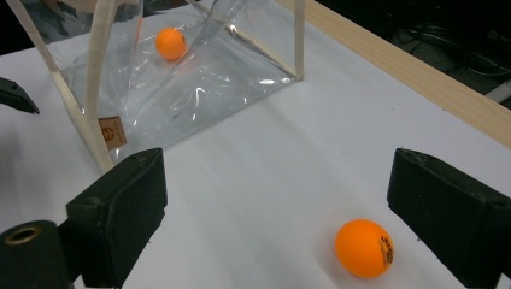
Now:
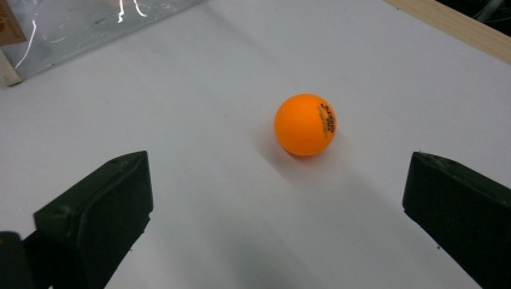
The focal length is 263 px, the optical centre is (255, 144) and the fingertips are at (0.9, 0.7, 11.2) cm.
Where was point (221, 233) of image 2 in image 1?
out of view
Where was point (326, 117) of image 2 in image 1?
[385, 250]
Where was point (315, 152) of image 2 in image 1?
[373, 276]
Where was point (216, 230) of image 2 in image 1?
out of view
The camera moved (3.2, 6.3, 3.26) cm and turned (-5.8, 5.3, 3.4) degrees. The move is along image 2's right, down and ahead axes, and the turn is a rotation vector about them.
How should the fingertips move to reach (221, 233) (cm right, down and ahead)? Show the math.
Same point in image 1: out of view, so can't triangulate
Estimated depth ≈ 15.1 cm
Right of the camera = (x - centre x) × depth / focal length = (221 - 255) × 15.1 / 263 = -2.0 cm
Down from the camera = (y - centre y) × depth / focal length = (233 - 144) × 15.1 / 263 = 5.1 cm
Offset = (right, down, depth) - fingertips = (-2.0, 5.1, 15.1) - (0.9, 0.7, 11.2) = (-2.9, 4.4, 3.9) cm
Would the fingertips close on that exact spot? no
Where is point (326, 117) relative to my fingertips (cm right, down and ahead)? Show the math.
Same point in image 1: (385, 250)
Lens distortion: small
Corrected for the turn = (385, 250) rotated by (5.8, -5.3, -3.4) degrees = (357, 210)
Parallax in y = 210 - 117 = 93 px
Pixels from centre = 210 - 144 = 66 px
Depth = (focal length × move down - pixels from centre × move ahead) / parallax = (263 × 6.3 - 66 × 3.26) / 93 = (1656.9 - 215.16) / 93 = 1441.74 / 93 = 15.5 cm
Right of the camera = (x - centre x) × depth / focal length = (326 - 255) × 15.5 / 263 = 4.2 cm
Down from the camera = (y - centre y) × depth / focal length = (117 - 144) × 15.5 / 263 = -1.6 cm
Offset = (right, down, depth) - fingertips = (4.2, -1.6, 15.5) - (0.9, 0.7, 11.2) = (3.3, -2.3, 4.3) cm
Would the fingertips close on that exact spot? no
